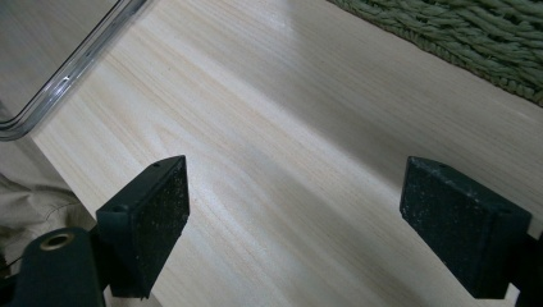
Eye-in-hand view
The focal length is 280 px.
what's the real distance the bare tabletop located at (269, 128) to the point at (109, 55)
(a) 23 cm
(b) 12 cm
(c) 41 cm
(b)
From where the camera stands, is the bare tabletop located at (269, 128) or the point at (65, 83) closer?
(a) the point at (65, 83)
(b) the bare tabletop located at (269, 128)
(b)
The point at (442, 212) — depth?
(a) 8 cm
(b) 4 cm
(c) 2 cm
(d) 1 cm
(a)
